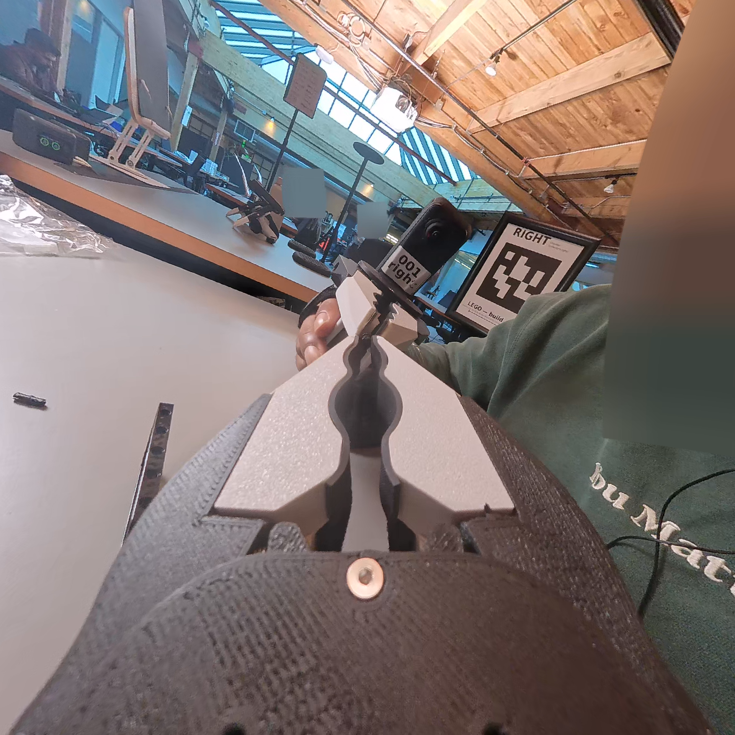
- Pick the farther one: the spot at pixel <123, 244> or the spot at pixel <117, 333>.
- the spot at pixel <123, 244>
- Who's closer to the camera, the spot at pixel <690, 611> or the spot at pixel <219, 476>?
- the spot at pixel <219, 476>
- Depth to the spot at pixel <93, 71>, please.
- 385.7 cm
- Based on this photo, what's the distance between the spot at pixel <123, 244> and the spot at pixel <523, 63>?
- 475.1 cm
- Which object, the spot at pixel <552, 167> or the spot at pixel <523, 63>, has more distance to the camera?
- the spot at pixel <552, 167>
